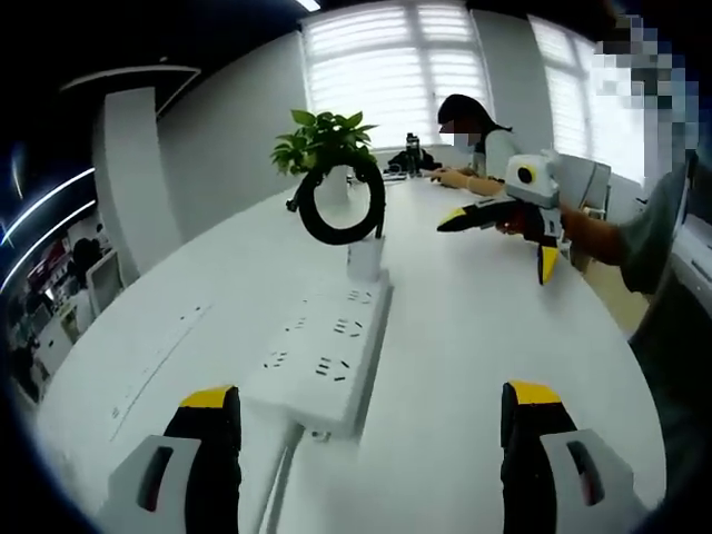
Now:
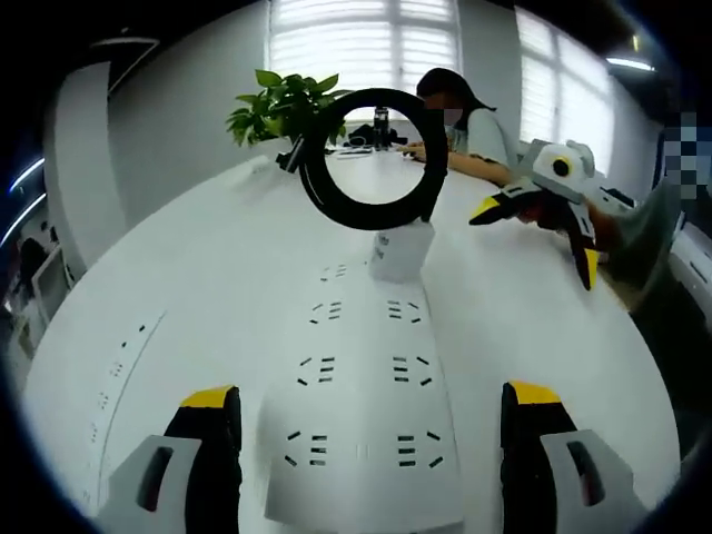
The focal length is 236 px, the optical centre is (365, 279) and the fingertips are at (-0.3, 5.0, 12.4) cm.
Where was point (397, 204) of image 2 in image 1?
[360, 225]
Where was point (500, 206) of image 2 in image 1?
[466, 215]
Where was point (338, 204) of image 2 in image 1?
[321, 228]
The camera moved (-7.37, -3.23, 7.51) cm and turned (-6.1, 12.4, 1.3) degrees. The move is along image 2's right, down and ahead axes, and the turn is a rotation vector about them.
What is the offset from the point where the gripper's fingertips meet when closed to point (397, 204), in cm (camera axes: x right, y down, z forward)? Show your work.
Same point in image 1: (360, 225)
Lens distortion: small
Corrected for the turn = (360, 225) rotated by (6.1, -12.4, -1.3) degrees = (305, 196)
Disparity in x = 305 - 397 = -92 px
Pixels from centre = 305 - 365 = -60 px
Depth = (focal length * move right - pixels from centre * move ahead) / disparity = (236 * (-7.37) - (-60) * 7.51) / (-92) = (-1739.32 - (-450.6)) / (-92) = -1288.72 / (-92) = 14.0 cm
Right of the camera ≈ 2.0 cm
Down from the camera ≈ -4.7 cm
Offset = (right, down, depth) - fingertips = (2.0, -4.7, 14.0) - (-0.3, 5.0, 12.4) = (2.3, -9.7, 1.6) cm
Between the fingers? no
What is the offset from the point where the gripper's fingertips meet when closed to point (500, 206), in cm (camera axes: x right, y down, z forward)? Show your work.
Same point in image 1: (466, 215)
Lens distortion: too large to triangulate
Depth by eye ≈ 25.0 cm
Right of the camera ≈ 16.7 cm
Down from the camera ≈ -9.1 cm
Offset = (right, down, depth) - fingertips = (16.7, -9.1, 25.0) - (-0.3, 5.0, 12.4) = (17.0, -14.1, 12.6) cm
Between the fingers? no
